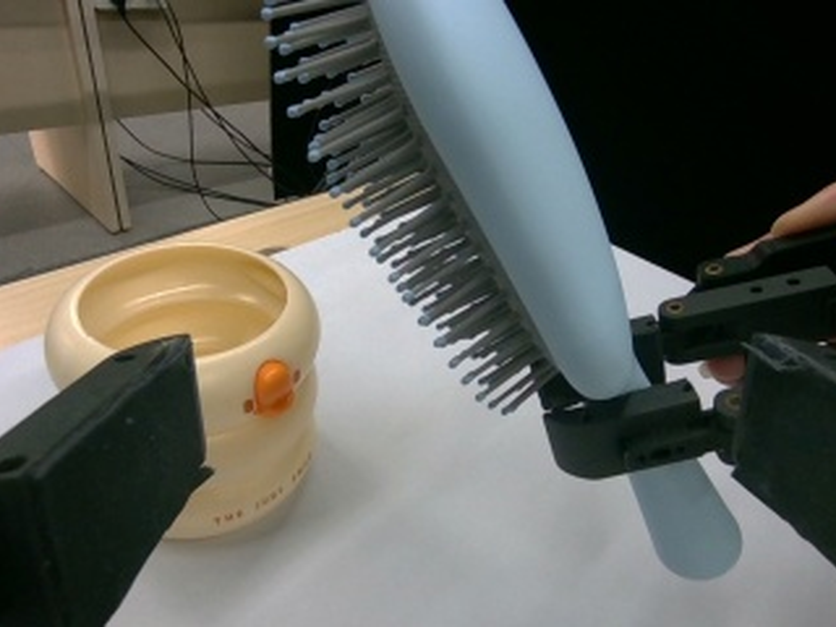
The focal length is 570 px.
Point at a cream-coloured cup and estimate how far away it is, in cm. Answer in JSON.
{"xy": [212, 293], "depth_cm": 26.7}
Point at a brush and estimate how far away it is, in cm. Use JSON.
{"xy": [544, 296], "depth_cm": 11.5}
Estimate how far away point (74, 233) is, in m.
1.66
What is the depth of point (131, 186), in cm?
192.7
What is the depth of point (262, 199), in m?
1.92
